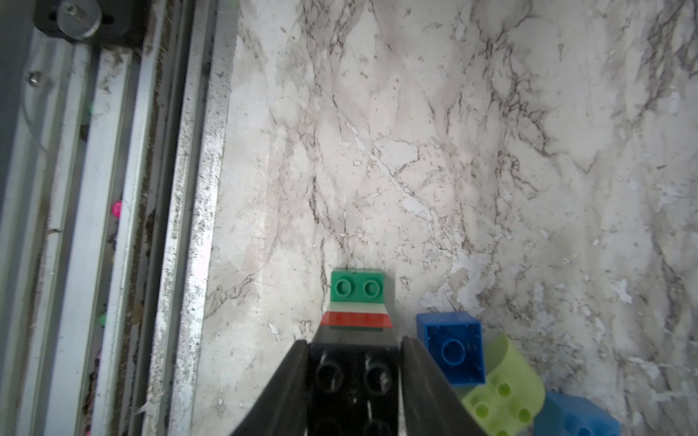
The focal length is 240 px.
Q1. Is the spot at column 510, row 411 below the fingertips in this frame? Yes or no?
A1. Yes.

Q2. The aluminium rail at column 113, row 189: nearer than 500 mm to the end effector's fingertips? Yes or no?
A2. Yes.

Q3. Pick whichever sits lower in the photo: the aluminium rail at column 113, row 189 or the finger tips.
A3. The finger tips.

